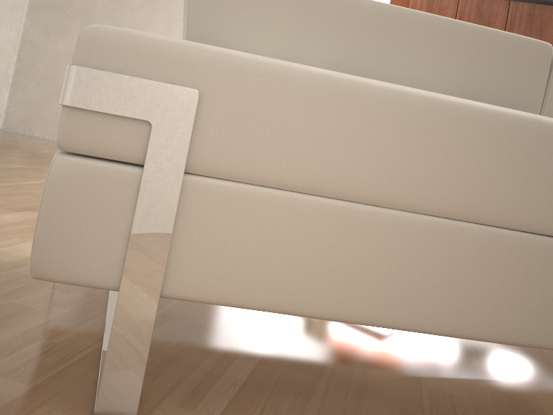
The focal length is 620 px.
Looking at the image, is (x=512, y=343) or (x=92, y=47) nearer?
(x=92, y=47)

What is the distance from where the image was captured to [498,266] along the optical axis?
110 cm

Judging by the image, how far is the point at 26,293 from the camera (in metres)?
1.46

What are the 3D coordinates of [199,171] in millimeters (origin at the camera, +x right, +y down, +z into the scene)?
(-119, -55, 962)

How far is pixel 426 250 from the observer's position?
106 cm

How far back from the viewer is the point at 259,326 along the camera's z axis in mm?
1582

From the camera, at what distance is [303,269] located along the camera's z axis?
102cm

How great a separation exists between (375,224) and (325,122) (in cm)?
19

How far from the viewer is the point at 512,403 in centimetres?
143

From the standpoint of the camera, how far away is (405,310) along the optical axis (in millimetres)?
1070

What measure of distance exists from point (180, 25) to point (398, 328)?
16.2ft

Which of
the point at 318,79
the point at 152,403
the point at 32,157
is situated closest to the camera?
the point at 318,79

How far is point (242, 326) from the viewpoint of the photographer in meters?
1.55

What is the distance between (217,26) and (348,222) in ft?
1.33

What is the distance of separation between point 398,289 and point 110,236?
47cm

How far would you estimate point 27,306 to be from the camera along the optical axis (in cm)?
137

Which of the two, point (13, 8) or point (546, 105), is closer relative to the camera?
point (546, 105)

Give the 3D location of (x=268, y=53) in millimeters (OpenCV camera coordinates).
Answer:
(-14, -276, 1103)

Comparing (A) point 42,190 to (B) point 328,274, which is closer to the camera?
(B) point 328,274

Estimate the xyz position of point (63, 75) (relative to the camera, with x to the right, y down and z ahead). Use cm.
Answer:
(-205, -124, 580)

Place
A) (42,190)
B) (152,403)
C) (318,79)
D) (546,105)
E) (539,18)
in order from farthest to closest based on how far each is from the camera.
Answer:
(539,18)
(42,190)
(546,105)
(152,403)
(318,79)

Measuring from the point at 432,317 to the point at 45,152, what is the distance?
412 centimetres
